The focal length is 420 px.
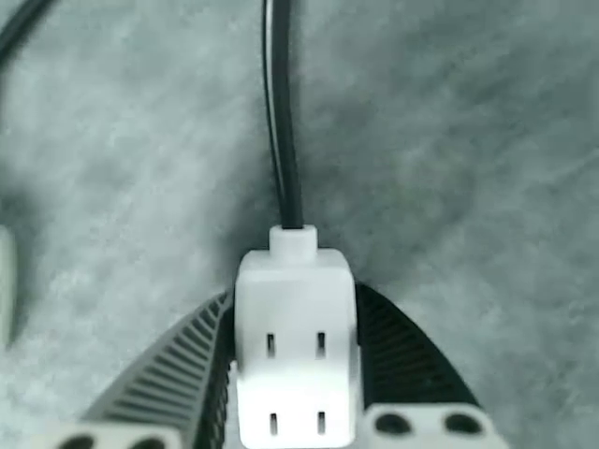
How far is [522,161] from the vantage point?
109mm

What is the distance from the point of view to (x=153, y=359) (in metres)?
0.092

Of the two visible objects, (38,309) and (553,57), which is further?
(38,309)

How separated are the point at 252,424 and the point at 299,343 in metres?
0.025

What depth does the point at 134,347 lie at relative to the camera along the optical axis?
0.435 feet

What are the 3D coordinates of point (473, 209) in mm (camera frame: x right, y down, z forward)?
(47, -4, 114)

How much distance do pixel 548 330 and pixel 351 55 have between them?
106mm

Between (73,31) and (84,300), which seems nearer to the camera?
(73,31)

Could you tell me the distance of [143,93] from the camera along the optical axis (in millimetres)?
98

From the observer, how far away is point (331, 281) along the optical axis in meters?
0.098

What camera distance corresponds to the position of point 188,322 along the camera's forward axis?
104mm

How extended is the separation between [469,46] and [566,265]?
0.233 feet

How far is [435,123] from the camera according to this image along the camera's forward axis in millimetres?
103

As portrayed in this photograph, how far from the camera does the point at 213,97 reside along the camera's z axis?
99 mm

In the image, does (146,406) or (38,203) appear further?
(38,203)

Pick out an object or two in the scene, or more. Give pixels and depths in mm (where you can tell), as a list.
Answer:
- grey carpet [486, 139]: 106 mm
- black cord [281, 122]
- white socket block [296, 326]: 99 mm

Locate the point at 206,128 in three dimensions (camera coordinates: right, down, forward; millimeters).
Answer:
(-22, -23, 102)

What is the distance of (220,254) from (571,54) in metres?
0.100
